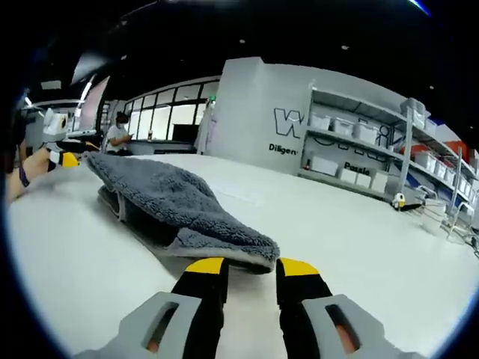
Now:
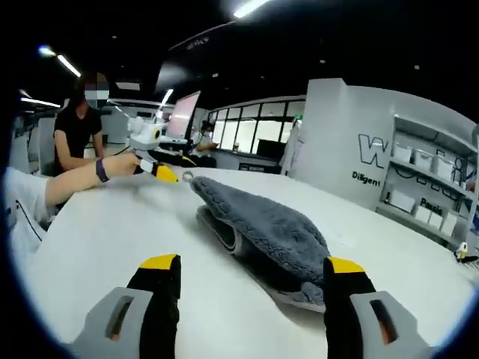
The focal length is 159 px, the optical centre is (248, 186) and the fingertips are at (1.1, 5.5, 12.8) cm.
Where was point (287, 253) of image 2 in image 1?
[158, 202]
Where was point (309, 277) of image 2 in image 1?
[183, 223]
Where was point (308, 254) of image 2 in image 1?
[185, 202]
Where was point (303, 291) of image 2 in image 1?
[178, 237]
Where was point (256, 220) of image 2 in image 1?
[136, 179]
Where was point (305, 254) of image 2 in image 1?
[181, 202]
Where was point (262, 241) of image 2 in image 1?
[135, 195]
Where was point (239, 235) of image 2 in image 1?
[122, 199]
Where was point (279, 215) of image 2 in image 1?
[158, 171]
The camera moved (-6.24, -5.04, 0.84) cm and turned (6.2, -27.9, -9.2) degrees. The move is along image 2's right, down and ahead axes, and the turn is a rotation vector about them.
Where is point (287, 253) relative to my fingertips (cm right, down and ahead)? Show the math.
Match in image 1: (158, 202)
Lens distortion: too large to triangulate
Depth ≈ 17.0 cm
Right of the camera ≈ 4.5 cm
Down from the camera ≈ 7.7 cm
From the fingertips = (right, down, depth) − fingertips = (4.5, 7.7, 17.0) − (1.1, 5.5, 12.8) = (3.4, 2.2, 4.2) cm
If I closed now, would that point be between the fingertips? no
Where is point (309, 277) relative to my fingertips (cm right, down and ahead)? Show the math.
Match in image 1: (183, 223)
Lens distortion: too large to triangulate
Depth ≈ 14.4 cm
Right of the camera ≈ 6.7 cm
Down from the camera ≈ 10.0 cm
From the fingertips = (right, down, depth) − fingertips = (6.7, 10.0, 14.4) − (1.1, 5.5, 12.8) = (5.6, 4.5, 1.6) cm
If I closed now, would that point be between the fingertips? no
